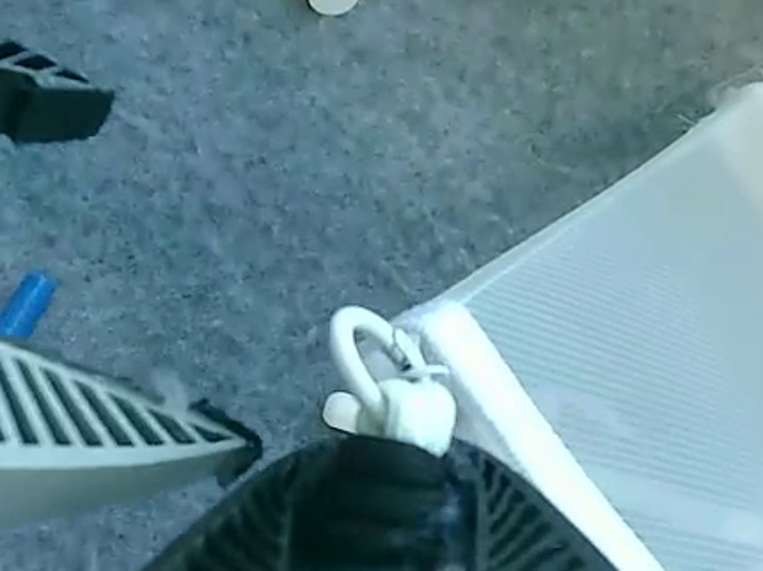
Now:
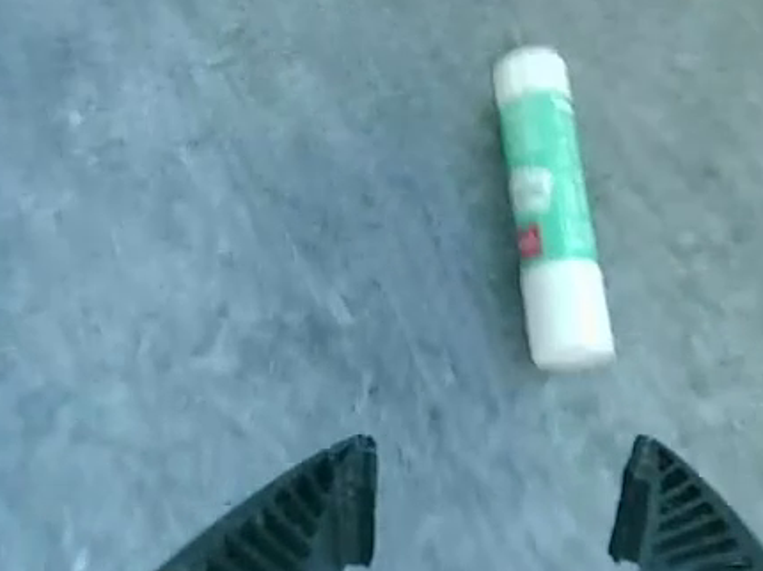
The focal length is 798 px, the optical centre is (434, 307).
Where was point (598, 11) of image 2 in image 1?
out of view
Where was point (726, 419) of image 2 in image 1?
[436, 43]
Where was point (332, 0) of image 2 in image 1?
out of view
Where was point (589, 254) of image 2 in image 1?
out of view
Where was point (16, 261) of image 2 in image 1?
out of view
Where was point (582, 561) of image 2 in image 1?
[346, 111]
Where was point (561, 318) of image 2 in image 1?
out of view
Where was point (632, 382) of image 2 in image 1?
[376, 23]
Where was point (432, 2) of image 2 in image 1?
out of view
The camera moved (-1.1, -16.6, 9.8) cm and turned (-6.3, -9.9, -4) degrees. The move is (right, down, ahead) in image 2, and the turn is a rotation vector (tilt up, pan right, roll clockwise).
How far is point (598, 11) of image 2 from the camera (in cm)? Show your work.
In image 1: out of view, so can't triangulate
Estimated depth ≈ 24.6 cm
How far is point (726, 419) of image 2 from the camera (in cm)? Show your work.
In image 1: (436, 43)
Lens distortion: small
Corrected for the turn = (436, 43) rotated by (6.3, 9.9, 4) degrees = (602, -59)
Disparity in y = -59 − 419 = -478 px
Pixels from centre = -59 − 307 = -366 px
Depth = (focal length × move down − pixels from centre × move ahead) ÷ disparity = (798 × (-16.6) − (-366) × 9.8) ÷ (-478) = (-13246.8 − (-3586.8)) ÷ (-478) = -9660 ÷ (-478) = 20.2 cm
